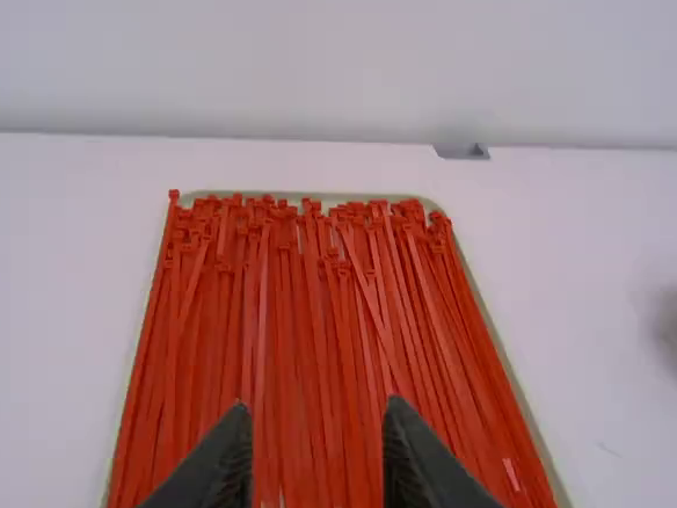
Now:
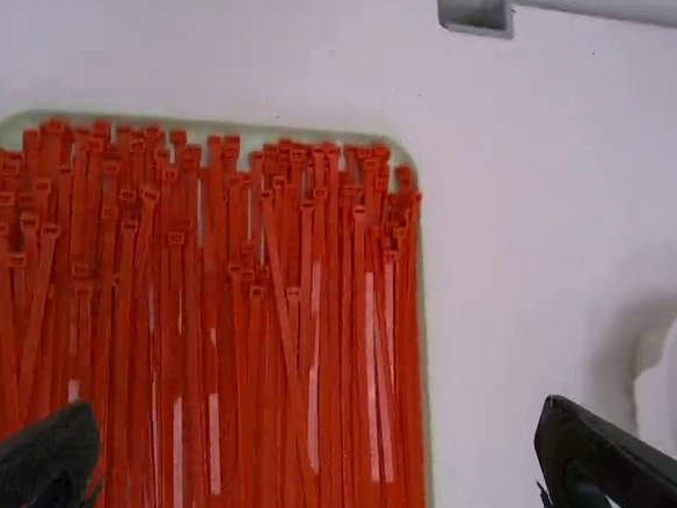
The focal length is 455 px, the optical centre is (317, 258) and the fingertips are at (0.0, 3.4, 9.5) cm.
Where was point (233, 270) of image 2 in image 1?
[325, 259]
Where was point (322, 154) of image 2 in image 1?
[377, 205]
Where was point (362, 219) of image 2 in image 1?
[411, 232]
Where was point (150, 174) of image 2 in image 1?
[266, 218]
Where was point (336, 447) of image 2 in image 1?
[420, 357]
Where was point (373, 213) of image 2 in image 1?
[418, 232]
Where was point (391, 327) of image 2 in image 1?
[450, 292]
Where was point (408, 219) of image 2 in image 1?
[445, 233]
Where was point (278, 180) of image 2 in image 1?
[349, 218]
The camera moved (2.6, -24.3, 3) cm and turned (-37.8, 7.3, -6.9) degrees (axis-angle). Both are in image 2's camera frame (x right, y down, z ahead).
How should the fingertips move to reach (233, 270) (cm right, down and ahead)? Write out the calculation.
Same point in image 1: (325, 259)
Lens distortion: small
Without the rotation = (325, 259) rotated by (37.8, -7.3, 6.9) degrees = (281, -97)
Shift in y = -97 - 270 = -367 px
Pixels from centre = -97 - 258 = -355 px
Depth = (focal length * move down - pixels from centre * move ahead) / shift = (455 * (-24.3) - (-355) * 3) / (-367) = (-11056.5 - (-1065)) / (-367) = -9991.5 / (-367) = 27.2 cm
Right of the camera = (x - centre x) * depth / focal length = (233 - 317) * 27.2 / 455 = -5.0 cm
Down from the camera = (y - centre y) * depth / focal length = (270 - 258) * 27.2 / 455 = 0.7 cm
Offset = (right, down, depth) - fingertips = (-5.0, 0.7, 27.2) - (0.0, 3.4, 9.5) = (-5.0, -2.7, 17.7) cm
Between the fingers? no
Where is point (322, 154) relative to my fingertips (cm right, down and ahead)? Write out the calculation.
Same point in image 1: (377, 205)
Lens distortion: small
Without the rotation = (377, 205) rotated by (37.8, -7.3, 6.9) degrees = (359, -176)
Shift in y = -176 - 154 = -330 px
Pixels from centre = -176 - 258 = -434 px
Depth = (focal length * move down - pixels from centre * move ahead) / shift = (455 * (-24.3) - (-434) * 3) / (-330) = (-11056.5 - (-1302)) / (-330) = -9754.5 / (-330) = 29.6 cm
Right of the camera = (x - centre x) * depth / focal length = (322 - 317) * 29.6 / 455 = 0.3 cm
Down from the camera = (y - centre y) * depth / focal length = (154 - 258) * 29.6 / 455 = -6.8 cm
Offset = (right, down, depth) - fingertips = (0.3, -6.8, 29.6) - (0.0, 3.4, 9.5) = (0.3, -10.2, 20.1) cm
Between the fingers? no
